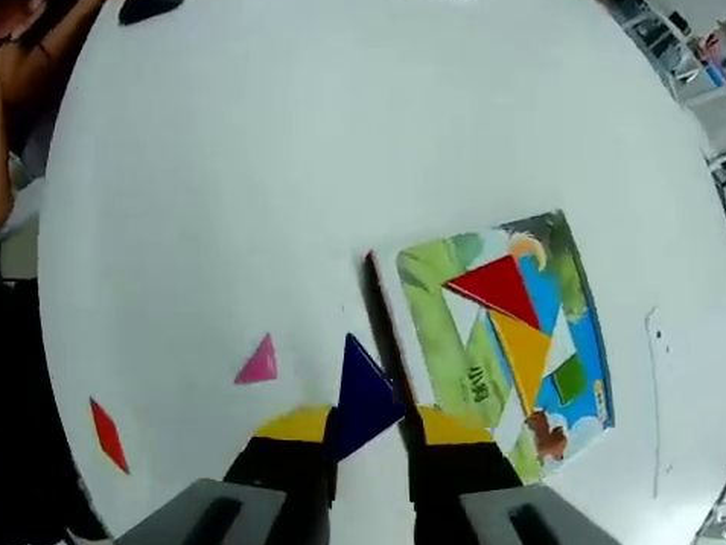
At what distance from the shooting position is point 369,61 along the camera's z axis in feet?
0.847

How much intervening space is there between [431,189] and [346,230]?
0.247ft

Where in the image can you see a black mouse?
(152, 2)

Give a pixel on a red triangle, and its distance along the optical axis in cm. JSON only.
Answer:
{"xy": [498, 288], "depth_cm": 20.8}

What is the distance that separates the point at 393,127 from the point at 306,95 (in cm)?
7.9

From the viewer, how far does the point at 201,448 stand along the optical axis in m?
0.175

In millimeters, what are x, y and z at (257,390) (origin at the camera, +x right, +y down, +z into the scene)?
(-68, 77, 191)

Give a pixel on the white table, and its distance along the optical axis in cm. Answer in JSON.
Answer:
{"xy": [277, 136], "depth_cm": 22.7}

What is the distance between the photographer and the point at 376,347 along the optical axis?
20.9cm

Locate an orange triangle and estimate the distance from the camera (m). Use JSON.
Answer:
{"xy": [528, 353], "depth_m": 0.200}

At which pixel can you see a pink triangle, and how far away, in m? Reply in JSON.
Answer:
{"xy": [257, 361], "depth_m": 0.194}

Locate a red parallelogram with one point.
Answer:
(108, 434)

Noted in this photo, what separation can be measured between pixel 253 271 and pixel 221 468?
140 mm

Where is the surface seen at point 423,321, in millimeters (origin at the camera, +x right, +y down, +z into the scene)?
(37, 31, 194)

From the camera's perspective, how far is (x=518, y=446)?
0.605 ft

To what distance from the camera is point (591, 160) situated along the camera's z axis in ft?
0.940

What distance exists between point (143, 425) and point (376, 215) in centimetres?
23.0

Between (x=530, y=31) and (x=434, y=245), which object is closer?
(x=434, y=245)

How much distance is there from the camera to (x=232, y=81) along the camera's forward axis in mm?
232

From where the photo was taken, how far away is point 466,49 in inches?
11.29

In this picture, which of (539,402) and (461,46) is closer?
(539,402)

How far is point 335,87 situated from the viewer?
24.5 cm

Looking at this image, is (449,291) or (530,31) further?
(530,31)
